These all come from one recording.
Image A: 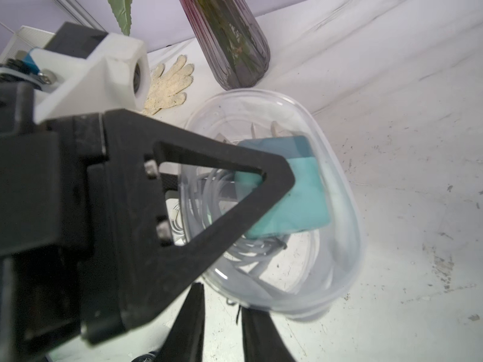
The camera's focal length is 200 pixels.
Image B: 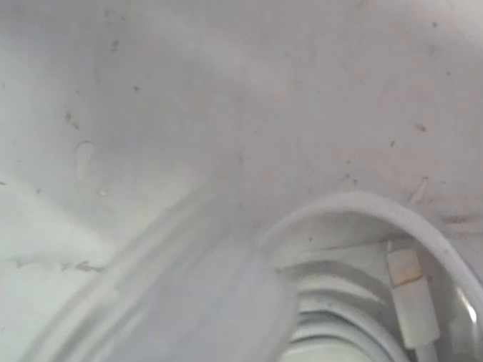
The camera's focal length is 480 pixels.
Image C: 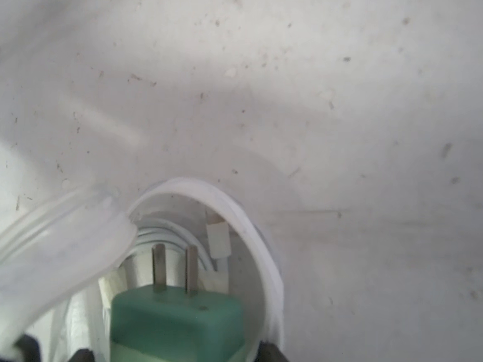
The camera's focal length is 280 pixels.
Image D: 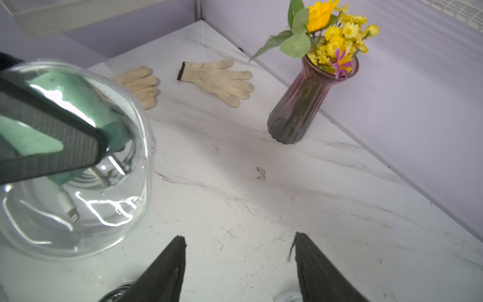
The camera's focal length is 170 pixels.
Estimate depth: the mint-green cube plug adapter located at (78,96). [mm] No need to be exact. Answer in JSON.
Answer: {"result_mm": 88}
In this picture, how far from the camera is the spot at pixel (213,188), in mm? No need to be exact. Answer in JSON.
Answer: {"result_mm": 373}
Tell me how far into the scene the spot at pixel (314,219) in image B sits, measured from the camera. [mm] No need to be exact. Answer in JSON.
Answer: {"result_mm": 113}
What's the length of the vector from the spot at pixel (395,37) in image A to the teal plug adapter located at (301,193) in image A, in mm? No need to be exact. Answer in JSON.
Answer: {"result_mm": 313}
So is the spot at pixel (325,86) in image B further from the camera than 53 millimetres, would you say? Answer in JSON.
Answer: {"result": true}
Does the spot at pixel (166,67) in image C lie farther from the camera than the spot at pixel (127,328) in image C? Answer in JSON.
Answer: {"result": true}
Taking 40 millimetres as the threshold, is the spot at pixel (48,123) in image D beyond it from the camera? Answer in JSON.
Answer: {"result": true}
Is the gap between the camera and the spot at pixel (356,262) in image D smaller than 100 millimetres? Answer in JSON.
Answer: {"result": false}
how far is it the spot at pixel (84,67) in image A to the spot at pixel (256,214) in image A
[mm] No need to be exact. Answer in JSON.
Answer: {"result_mm": 105}
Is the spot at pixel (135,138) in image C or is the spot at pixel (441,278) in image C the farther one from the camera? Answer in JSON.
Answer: {"result": "spot at pixel (135,138) in image C"}
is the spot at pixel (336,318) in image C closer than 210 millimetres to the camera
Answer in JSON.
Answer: {"result": true}
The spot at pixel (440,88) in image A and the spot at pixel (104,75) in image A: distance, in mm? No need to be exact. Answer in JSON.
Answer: {"result_mm": 329}
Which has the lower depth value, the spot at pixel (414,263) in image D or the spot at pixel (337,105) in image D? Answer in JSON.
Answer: {"result": "spot at pixel (414,263) in image D"}
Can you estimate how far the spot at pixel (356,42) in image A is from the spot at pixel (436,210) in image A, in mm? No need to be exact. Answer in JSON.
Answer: {"result_mm": 233}
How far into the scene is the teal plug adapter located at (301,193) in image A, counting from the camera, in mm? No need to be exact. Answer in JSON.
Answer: {"result_mm": 102}
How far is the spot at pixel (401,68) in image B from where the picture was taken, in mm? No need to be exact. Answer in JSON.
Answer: {"result_mm": 100}
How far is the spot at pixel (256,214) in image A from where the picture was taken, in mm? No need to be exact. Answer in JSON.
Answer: {"result_mm": 82}
